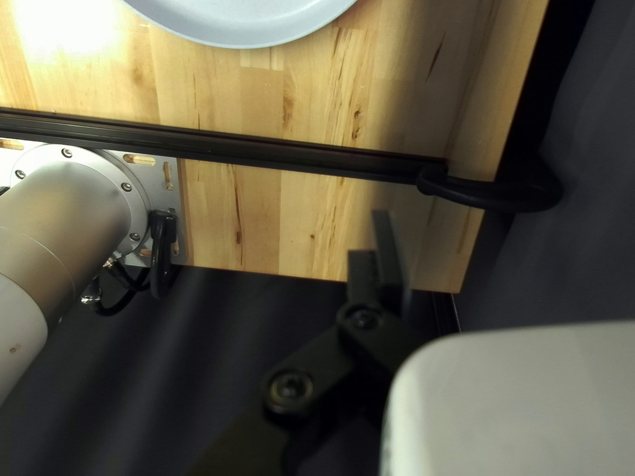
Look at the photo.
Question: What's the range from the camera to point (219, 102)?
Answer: 15.6 in

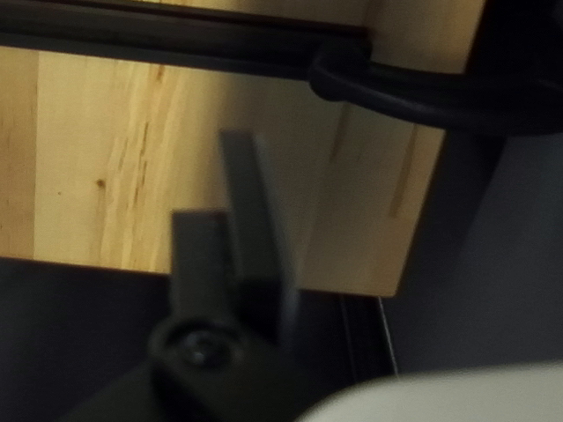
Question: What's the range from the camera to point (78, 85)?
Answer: 16.6 in

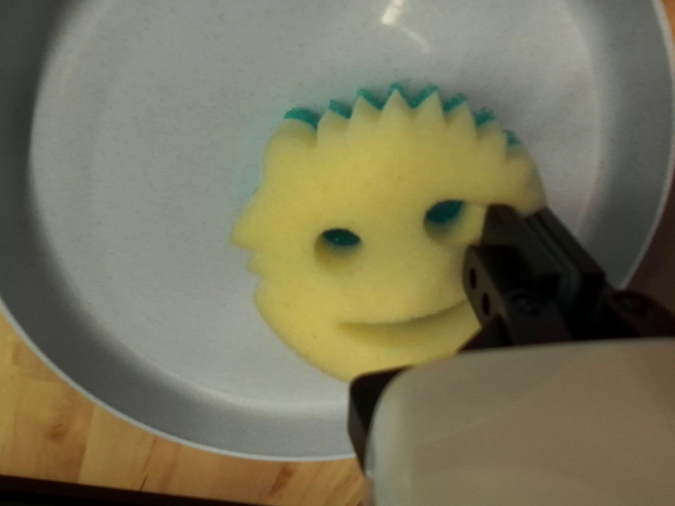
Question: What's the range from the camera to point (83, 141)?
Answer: 6.6 in

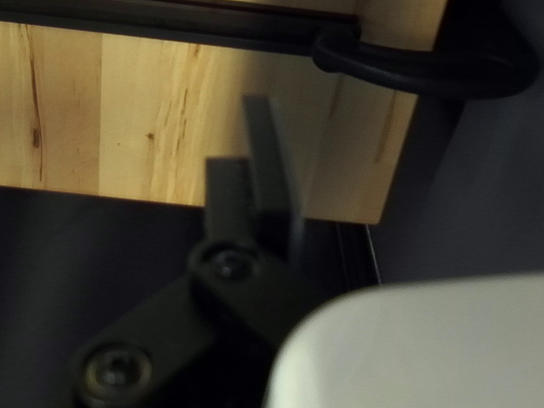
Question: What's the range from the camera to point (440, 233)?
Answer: 23.8 in

